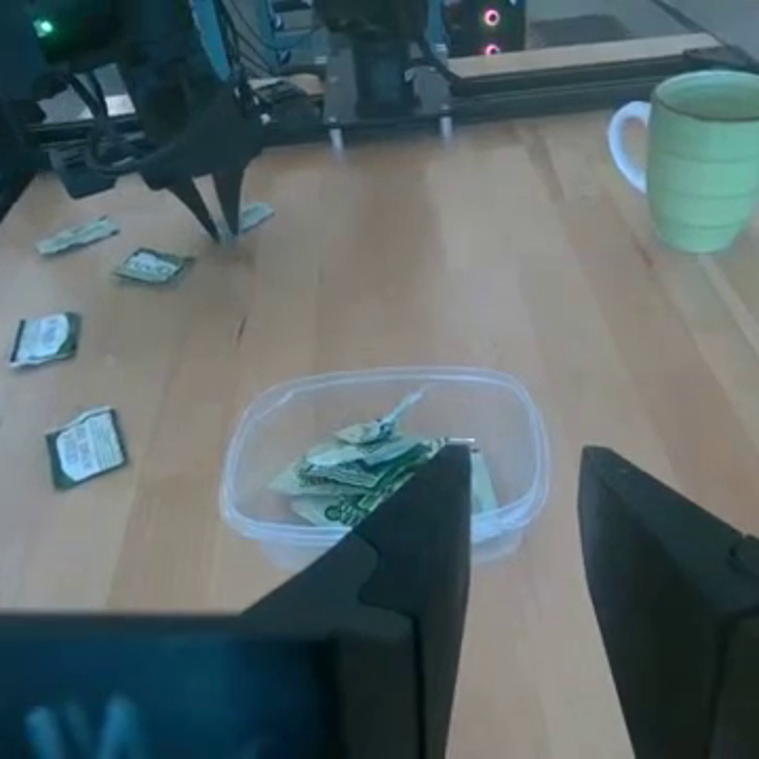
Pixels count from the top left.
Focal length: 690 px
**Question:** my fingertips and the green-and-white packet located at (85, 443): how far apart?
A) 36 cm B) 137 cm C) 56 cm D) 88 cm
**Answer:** A

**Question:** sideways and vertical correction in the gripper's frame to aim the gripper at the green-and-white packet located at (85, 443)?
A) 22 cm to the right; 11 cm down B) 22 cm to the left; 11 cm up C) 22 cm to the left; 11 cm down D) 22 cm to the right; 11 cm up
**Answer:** C

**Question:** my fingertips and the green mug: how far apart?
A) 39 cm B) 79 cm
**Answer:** A

